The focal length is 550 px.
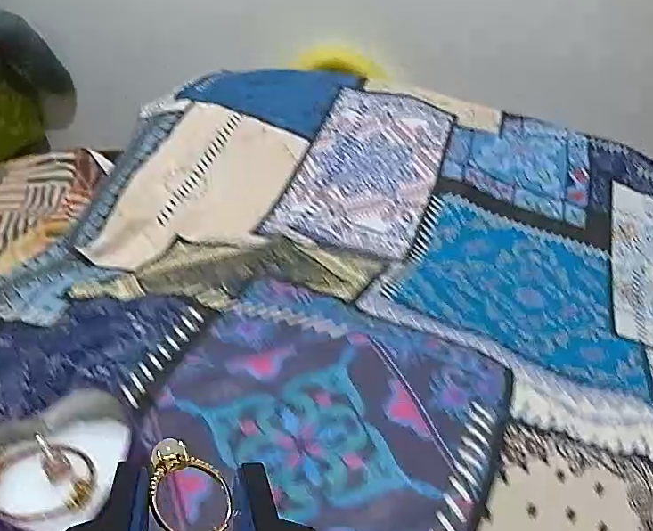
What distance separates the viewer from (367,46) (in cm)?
136.6

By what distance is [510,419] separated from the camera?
11.96 inches

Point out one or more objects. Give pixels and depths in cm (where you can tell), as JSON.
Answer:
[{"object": "white heart-shaped jewelry dish", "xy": [46, 469], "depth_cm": 24.1}, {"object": "gold ring", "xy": [189, 496]}, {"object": "patchwork bedspread", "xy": [466, 290], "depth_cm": 50.7}]

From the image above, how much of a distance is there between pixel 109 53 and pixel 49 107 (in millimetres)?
329

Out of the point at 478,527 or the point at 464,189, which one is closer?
the point at 478,527

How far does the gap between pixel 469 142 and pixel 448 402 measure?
46.8cm

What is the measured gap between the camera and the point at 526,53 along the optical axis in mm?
1262

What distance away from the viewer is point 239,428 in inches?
11.47

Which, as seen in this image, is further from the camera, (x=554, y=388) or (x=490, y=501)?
(x=554, y=388)

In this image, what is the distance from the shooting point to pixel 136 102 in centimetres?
159.5

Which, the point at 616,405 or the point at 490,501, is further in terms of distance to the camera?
the point at 616,405

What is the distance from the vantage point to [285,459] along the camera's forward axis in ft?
0.904

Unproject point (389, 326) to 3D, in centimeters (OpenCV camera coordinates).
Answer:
(4.3, 4.0, 37.2)

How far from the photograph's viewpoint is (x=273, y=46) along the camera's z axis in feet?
4.650

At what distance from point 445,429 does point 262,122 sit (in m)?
0.518

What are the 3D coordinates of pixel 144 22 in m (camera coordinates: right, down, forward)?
(-0.481, -0.726, 1.442)

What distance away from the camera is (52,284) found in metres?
0.441

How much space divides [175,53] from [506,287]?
50.78 inches
